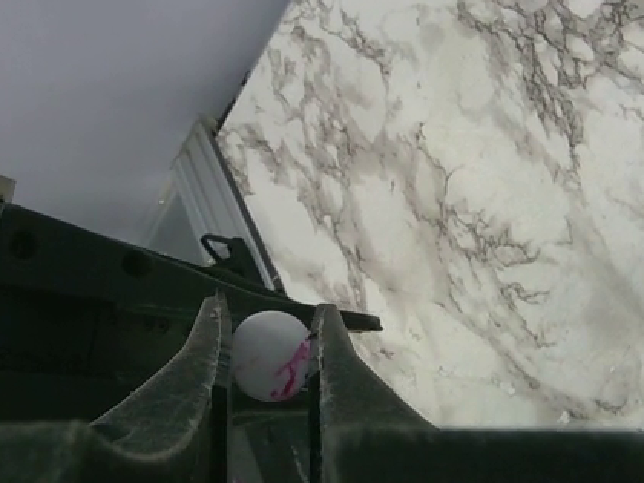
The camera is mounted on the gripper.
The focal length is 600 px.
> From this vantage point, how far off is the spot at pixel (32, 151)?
Approximately 0.708 meters
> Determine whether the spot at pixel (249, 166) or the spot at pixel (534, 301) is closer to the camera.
The spot at pixel (534, 301)
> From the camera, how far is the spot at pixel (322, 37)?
Approximately 0.588 meters
